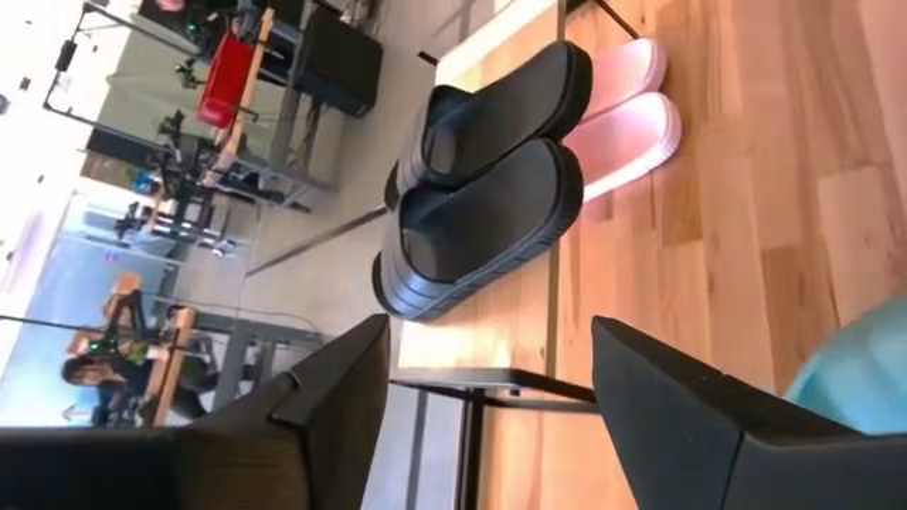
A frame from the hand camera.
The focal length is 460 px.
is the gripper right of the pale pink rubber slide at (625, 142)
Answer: No
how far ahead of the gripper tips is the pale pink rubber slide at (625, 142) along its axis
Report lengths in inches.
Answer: 15.4 in
